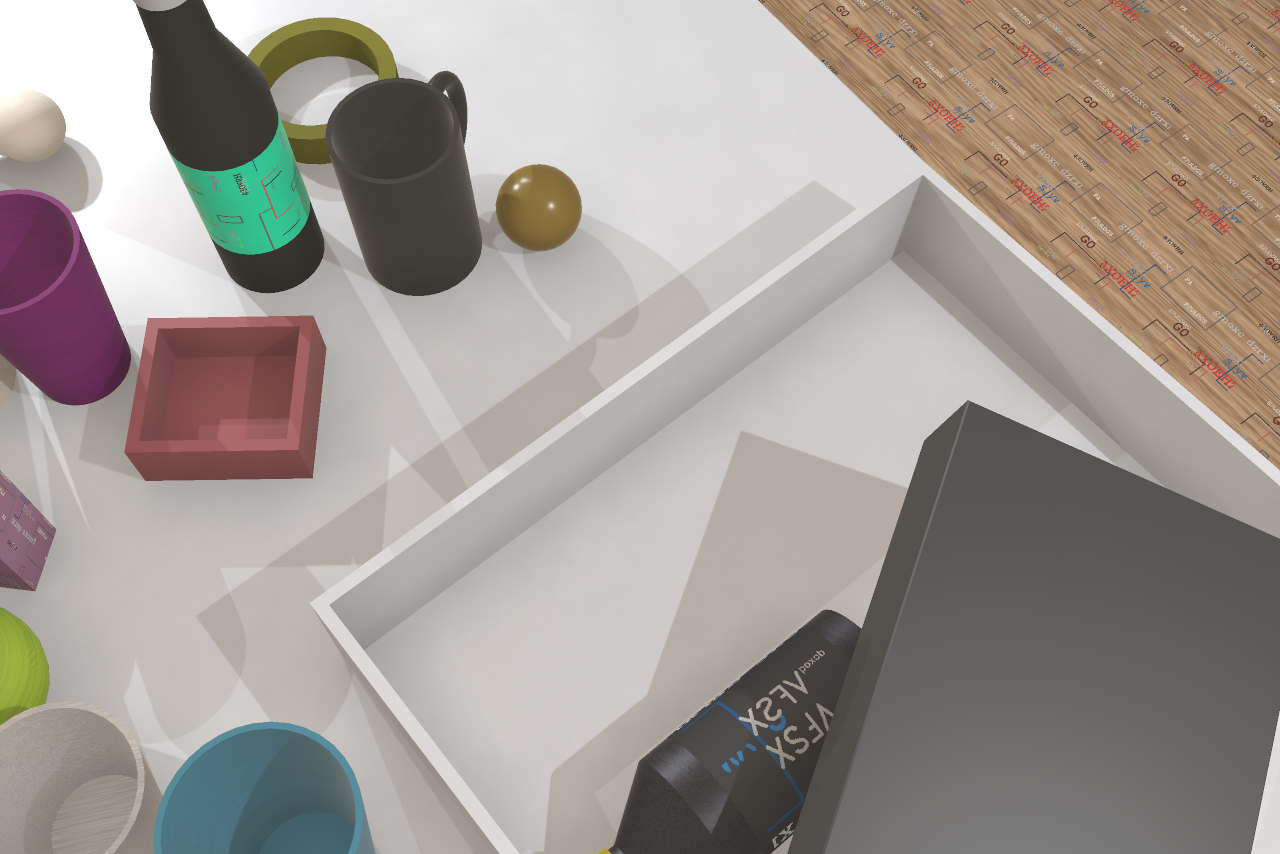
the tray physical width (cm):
9.7
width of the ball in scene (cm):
4.8
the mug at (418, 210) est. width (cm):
6.8
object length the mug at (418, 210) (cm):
12.5
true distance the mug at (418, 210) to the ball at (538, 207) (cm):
7.5
